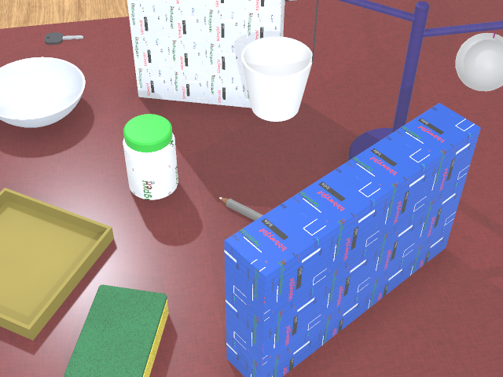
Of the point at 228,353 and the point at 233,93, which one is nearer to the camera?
the point at 228,353

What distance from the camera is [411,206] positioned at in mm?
744

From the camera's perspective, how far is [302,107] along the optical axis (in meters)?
1.070

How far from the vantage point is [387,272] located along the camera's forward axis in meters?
0.799

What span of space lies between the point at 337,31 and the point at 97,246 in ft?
1.876

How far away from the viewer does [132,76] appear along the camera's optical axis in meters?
1.119

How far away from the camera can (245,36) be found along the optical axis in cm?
98.5

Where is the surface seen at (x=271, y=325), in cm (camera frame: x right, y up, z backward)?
(1.8, -12.3, -67.5)

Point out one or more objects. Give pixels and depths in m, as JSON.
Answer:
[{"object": "ball", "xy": [481, 62], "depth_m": 0.838}, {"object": "bowl", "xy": [38, 91], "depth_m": 1.082}]

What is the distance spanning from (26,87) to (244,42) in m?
0.330

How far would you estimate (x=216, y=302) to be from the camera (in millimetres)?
825

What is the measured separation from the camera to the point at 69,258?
86.3cm

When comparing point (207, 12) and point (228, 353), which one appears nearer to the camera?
point (228, 353)

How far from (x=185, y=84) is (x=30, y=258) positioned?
338mm

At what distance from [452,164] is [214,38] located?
0.387 m

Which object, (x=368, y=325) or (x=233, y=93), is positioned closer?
(x=368, y=325)

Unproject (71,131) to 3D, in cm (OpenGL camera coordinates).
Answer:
(-24.6, 7.8, -102.8)

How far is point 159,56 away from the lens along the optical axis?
1.028 metres
